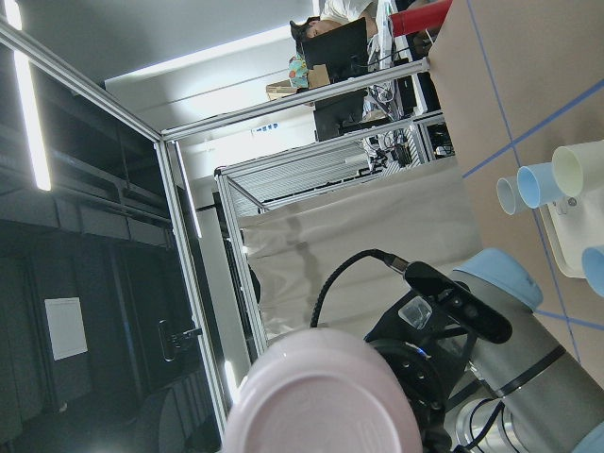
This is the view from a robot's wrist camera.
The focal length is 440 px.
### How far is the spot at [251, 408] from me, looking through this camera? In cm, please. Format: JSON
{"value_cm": 26.5}

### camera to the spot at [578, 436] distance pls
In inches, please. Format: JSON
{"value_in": 16.6}

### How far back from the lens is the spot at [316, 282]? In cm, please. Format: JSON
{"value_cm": 197.0}

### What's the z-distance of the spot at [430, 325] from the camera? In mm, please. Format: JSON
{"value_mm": 403}

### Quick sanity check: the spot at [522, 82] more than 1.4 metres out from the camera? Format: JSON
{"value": false}

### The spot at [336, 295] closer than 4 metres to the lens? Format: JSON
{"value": true}

